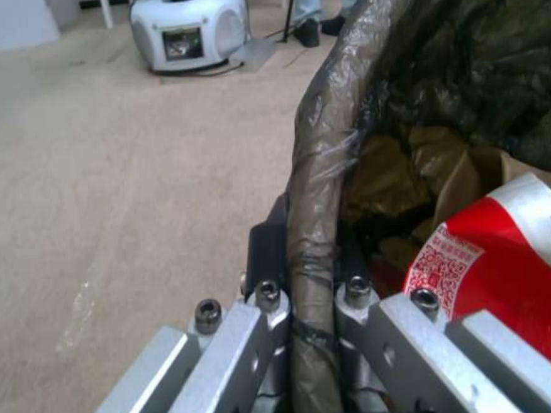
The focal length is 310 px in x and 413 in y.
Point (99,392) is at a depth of 18.4 inches.
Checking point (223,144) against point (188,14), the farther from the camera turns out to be point (188,14).
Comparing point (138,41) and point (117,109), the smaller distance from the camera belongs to point (117,109).
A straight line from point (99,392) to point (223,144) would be 23.0 inches long.
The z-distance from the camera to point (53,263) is 25.4 inches.
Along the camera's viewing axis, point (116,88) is 48.6 inches out.
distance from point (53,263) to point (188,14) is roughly 35.3 inches
